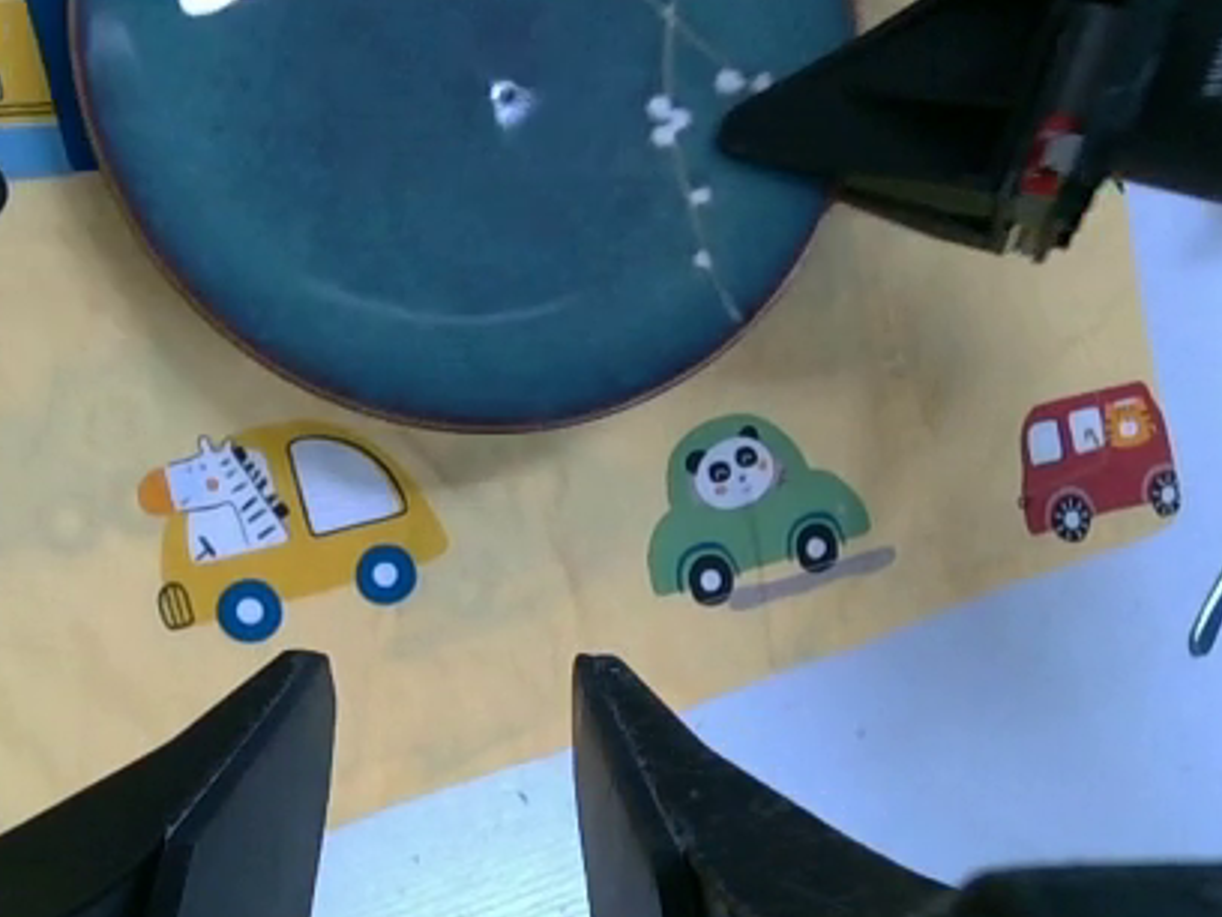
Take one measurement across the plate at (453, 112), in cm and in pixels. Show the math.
True size ≈ 17.7 cm
Opposite edges: (91, 121), (714, 121)
Size in pixels = 714 − 91 = 623 px
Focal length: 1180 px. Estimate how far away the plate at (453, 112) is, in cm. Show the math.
Depth = focal length × true size ÷ size in pixels = 1180 × 17.7 ÷ 623 = 33.5 cm
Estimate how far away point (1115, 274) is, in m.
0.46
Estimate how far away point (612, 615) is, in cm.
38.1
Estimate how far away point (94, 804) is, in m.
0.10
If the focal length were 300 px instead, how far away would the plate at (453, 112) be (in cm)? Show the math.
Depth = focal length × true size ÷ size in pixels = 300 × 17.7 ÷ 623 = 8.5 cm
